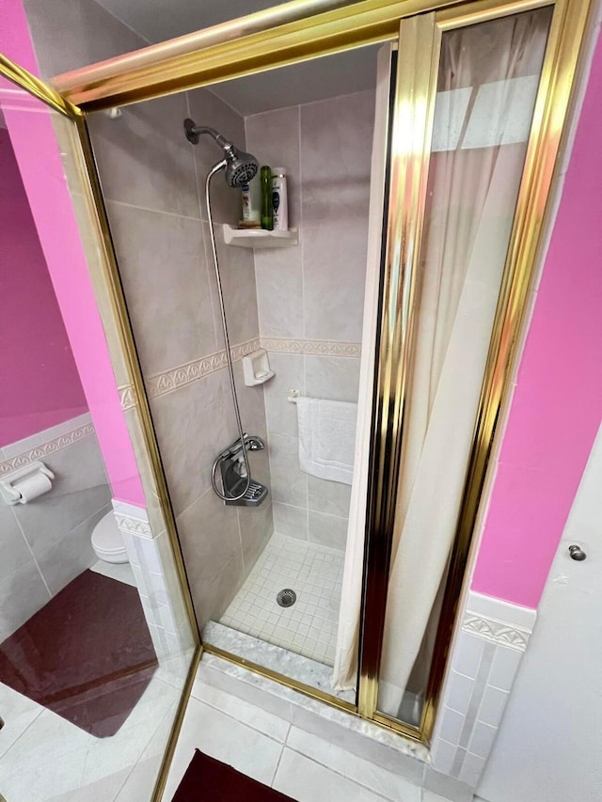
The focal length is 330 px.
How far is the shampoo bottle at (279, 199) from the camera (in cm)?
131.4
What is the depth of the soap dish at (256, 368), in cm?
158.3
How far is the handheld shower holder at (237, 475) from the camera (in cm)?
156.2
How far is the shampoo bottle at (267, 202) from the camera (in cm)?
132.9
